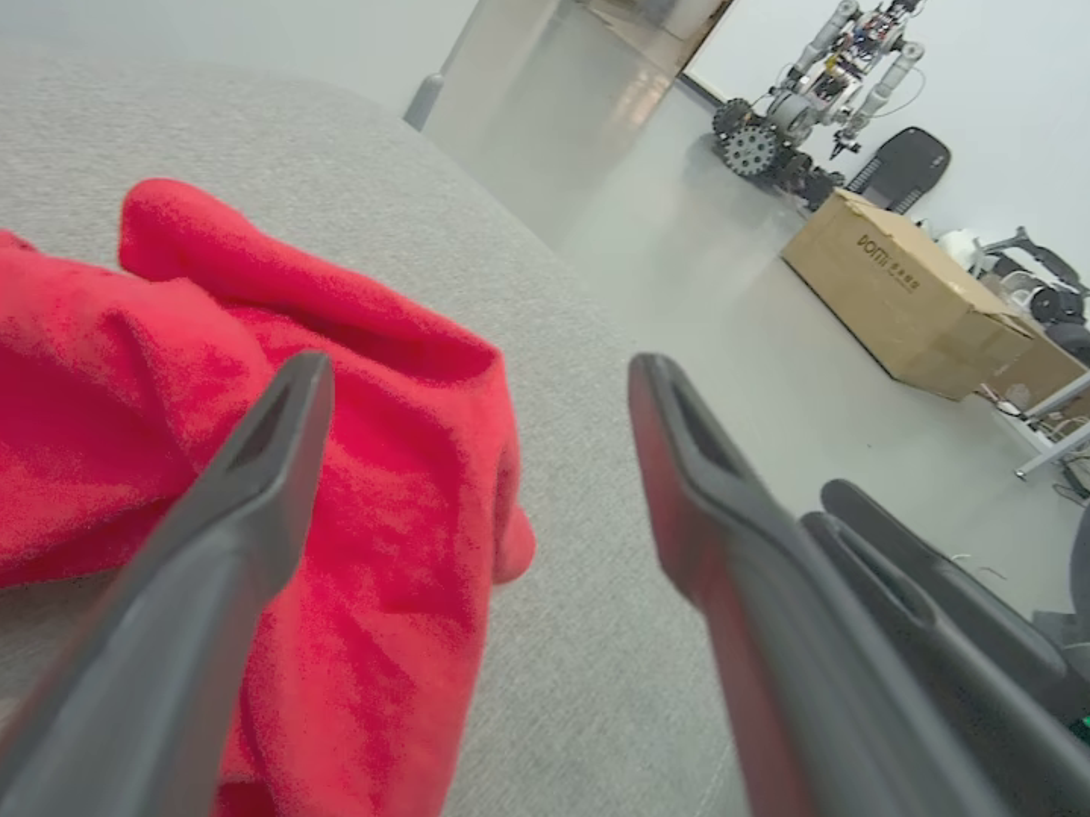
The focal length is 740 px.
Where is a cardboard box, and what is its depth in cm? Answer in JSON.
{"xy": [945, 334], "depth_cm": 191.4}
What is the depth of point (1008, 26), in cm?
304.7
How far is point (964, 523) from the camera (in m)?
1.614
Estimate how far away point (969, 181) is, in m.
3.218
